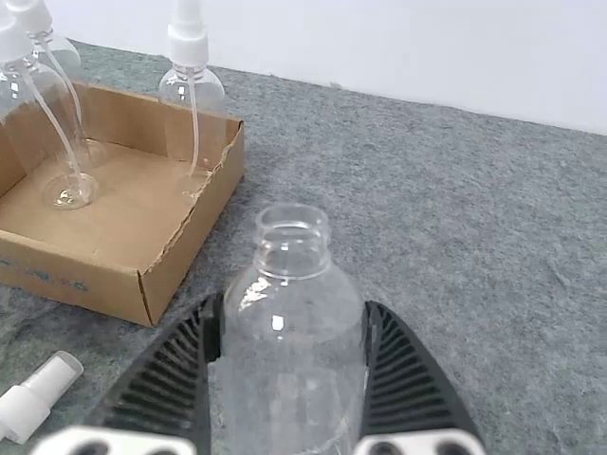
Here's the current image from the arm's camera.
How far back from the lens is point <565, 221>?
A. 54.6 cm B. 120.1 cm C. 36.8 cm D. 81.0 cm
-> C.
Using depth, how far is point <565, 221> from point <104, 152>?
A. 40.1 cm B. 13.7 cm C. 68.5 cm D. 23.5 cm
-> A.
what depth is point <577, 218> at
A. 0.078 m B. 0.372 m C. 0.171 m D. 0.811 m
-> B.
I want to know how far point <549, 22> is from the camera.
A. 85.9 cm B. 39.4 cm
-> B.
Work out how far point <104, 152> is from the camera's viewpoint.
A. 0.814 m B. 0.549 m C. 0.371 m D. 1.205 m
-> C.
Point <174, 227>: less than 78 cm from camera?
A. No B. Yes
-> B.
